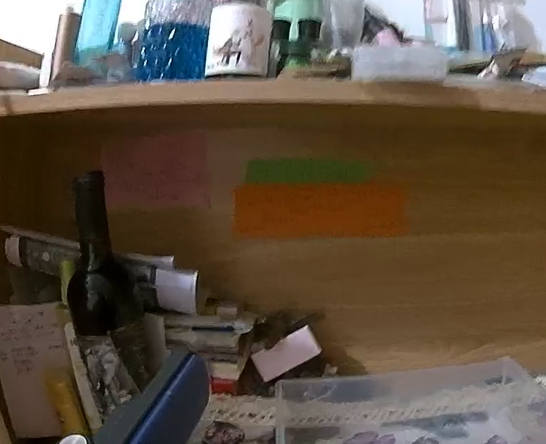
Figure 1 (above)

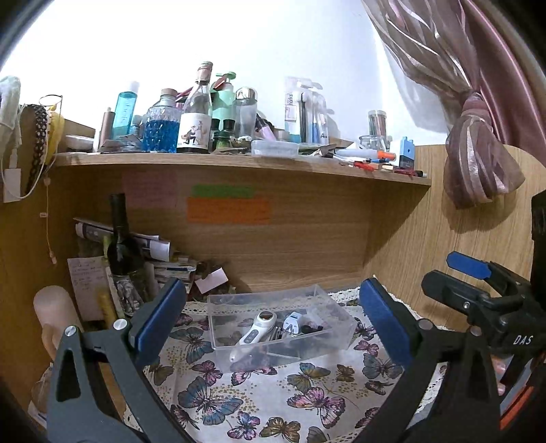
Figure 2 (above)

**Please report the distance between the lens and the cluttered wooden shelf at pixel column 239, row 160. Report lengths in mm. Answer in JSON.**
{"estimate_mm": 270}

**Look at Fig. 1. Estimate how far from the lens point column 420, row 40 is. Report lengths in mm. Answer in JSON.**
{"estimate_mm": 437}

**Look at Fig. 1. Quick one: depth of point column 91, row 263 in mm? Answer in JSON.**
{"estimate_mm": 352}

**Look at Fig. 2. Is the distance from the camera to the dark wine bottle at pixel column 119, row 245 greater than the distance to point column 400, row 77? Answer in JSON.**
{"estimate": false}

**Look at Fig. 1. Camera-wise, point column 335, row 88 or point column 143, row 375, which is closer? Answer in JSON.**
{"estimate": "point column 335, row 88"}

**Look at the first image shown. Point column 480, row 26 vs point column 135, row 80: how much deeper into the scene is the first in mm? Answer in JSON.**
{"estimate_mm": 91}

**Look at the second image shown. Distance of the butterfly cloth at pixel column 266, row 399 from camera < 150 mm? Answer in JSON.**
{"estimate": false}

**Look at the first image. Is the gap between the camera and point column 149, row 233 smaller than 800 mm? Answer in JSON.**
{"estimate": true}

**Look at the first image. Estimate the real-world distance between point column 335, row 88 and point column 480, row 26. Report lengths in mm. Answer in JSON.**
{"estimate_mm": 279}

